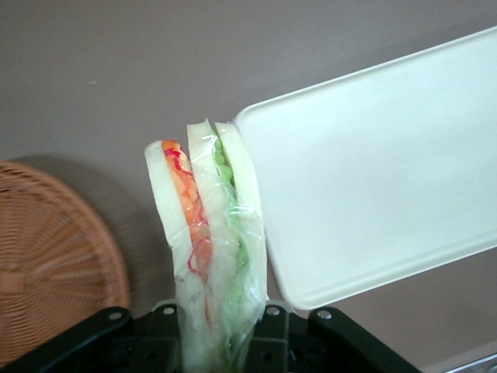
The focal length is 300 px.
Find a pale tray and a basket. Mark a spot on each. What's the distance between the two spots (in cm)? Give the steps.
Pale tray: pixel (372, 171), depth ≈ 37.6 cm
Basket: pixel (55, 256), depth ≈ 35.2 cm
Difference across the image ≈ 39.5 cm
Depth difference = 37.6 - 35.2 = 2.4 cm
Total distance = √(difference across the image² + depth difference²) = √(39.5² + 2.4²) = 39.6 cm
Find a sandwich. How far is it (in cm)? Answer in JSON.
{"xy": [208, 248], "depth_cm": 12.9}
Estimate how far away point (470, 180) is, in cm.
38.4
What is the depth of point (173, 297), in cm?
13.0
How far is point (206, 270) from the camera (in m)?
0.125
